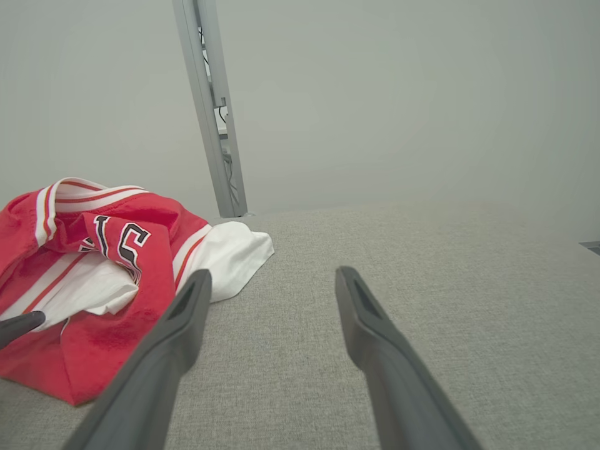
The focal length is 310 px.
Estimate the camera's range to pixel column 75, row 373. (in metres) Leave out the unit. 0.174
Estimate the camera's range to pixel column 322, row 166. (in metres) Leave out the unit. 0.695
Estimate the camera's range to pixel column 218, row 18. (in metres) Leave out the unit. 0.566
